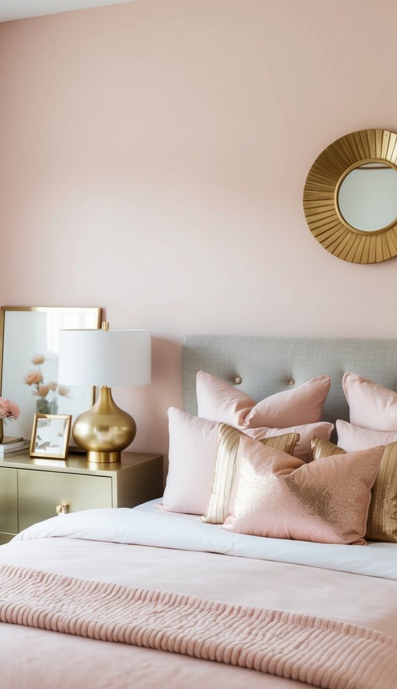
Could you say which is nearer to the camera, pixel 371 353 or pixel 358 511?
pixel 358 511

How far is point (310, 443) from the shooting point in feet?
9.91

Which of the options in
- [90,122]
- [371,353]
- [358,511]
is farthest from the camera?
[90,122]

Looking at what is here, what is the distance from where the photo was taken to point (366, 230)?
11.0 ft

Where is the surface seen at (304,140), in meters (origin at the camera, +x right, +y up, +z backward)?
(0.42, 0.80, -3.47)

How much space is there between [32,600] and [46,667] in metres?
0.28

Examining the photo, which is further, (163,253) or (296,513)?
(163,253)

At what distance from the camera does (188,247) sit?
146 inches

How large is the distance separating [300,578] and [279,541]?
29cm

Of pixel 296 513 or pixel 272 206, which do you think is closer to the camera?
pixel 296 513

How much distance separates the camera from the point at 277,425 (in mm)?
3176

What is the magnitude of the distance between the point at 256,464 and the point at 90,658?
1002 millimetres

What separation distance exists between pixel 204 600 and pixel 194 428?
3.72 ft

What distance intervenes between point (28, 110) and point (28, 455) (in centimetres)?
158

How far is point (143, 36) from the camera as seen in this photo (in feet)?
12.3

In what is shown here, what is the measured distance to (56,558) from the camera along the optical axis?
2.53 metres

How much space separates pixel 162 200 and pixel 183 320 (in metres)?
0.52

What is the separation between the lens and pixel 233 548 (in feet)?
8.52

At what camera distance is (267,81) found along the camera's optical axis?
3.52 metres

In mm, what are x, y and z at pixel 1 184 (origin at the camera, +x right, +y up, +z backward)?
(-924, 751, -4117)

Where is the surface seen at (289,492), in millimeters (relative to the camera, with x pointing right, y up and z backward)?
(272, -440, -2626)

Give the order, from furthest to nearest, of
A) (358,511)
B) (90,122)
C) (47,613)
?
(90,122) → (358,511) → (47,613)

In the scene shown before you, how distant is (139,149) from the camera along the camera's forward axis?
3.79m
